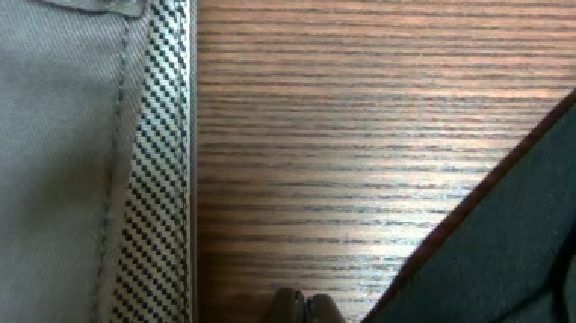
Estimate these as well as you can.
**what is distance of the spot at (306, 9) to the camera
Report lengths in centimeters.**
13.8cm or so.

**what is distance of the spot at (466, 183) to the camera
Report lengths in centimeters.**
12.8cm or so.

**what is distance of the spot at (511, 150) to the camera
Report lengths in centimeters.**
13.0cm or so.

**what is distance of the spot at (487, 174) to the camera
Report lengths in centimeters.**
12.9cm or so.

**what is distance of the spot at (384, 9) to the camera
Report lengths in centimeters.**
13.7cm or so.

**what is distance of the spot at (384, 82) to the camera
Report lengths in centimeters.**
13.4cm or so.

